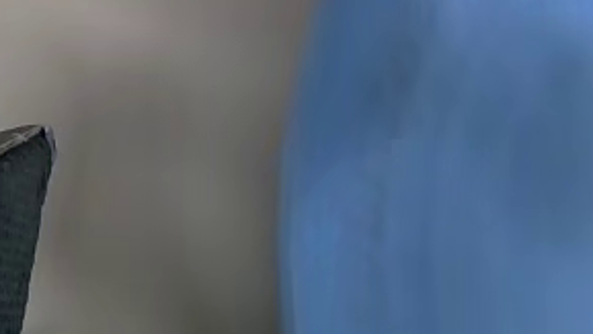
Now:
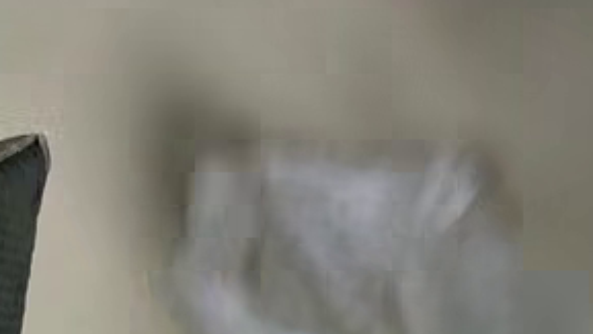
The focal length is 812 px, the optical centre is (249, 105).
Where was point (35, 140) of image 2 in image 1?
on the gripper
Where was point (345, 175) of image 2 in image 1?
out of view
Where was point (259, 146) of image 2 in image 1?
out of view
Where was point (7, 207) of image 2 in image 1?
on the gripper
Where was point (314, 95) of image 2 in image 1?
out of view
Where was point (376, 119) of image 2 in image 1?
out of view
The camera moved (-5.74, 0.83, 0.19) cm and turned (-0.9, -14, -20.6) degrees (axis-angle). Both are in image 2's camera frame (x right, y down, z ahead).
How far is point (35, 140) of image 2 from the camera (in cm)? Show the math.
Match in image 1: it moves with the camera, so can't triangulate
Depth by eye ≈ 10.0 cm
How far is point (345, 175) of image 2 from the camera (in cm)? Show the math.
Match in image 1: out of view, so can't triangulate
Depth by eye ≈ 14.6 cm
